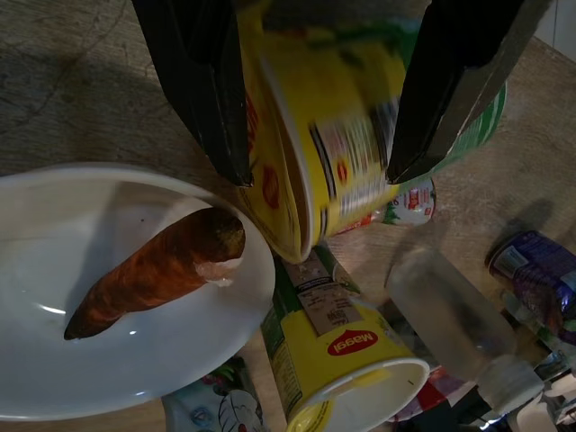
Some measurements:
**Of the tipped cup near (337,135) and pixel (37,256), which sits deeper in the scene?**
I'd go with pixel (37,256).

**dist the tipped cup near (337,135) to pixel (278,295)?**
Looks like 14.0 cm.

**Looking at this photo, what's the depth of pixel (458,357)?**
Somewhere near 25.9 cm.

